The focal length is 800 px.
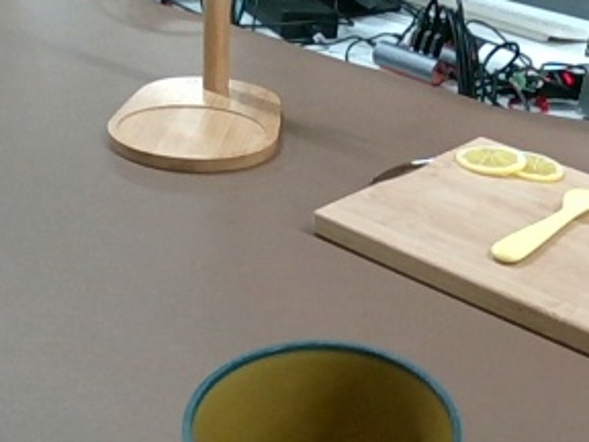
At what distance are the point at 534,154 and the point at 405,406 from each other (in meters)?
0.464

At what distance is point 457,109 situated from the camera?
84.4 centimetres

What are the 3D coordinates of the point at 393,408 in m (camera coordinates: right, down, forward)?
(0.034, 0.064, 0.267)

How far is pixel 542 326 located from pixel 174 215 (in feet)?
0.864

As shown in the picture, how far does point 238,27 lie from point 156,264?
664 millimetres

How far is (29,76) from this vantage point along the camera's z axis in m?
0.822

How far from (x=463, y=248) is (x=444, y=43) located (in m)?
0.570

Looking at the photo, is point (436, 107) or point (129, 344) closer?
point (129, 344)

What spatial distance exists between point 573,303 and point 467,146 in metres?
0.262

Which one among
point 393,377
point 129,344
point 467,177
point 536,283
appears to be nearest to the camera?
point 393,377

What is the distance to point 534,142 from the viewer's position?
0.745 m

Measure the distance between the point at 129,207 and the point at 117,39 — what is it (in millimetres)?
450

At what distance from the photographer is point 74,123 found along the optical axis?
717 mm

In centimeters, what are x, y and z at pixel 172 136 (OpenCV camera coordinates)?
(-9.5, -6.8, 67.8)

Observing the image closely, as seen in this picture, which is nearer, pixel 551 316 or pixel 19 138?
pixel 551 316

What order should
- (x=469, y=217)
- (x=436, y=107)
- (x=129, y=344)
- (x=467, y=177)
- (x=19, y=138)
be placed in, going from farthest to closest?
(x=436, y=107), (x=19, y=138), (x=467, y=177), (x=469, y=217), (x=129, y=344)

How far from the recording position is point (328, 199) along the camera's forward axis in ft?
2.006

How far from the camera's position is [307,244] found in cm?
54.3

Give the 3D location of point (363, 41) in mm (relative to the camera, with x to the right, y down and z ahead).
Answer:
(98, -246, 1115)

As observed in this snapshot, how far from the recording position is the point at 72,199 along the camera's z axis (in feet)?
1.917

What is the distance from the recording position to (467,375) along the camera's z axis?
1.365 ft

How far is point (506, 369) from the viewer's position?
0.423m
